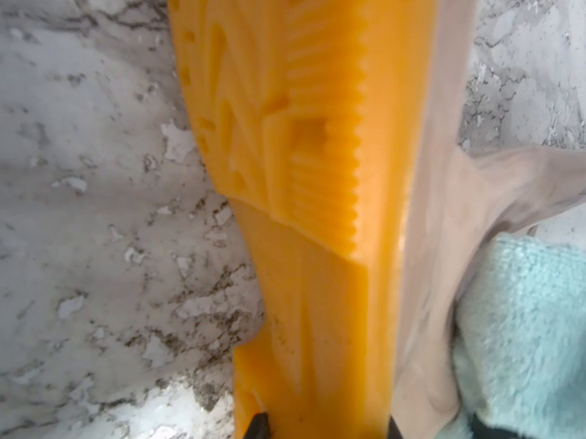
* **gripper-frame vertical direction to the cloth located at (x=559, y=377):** Down.
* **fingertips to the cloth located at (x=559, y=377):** 0.126 metres.
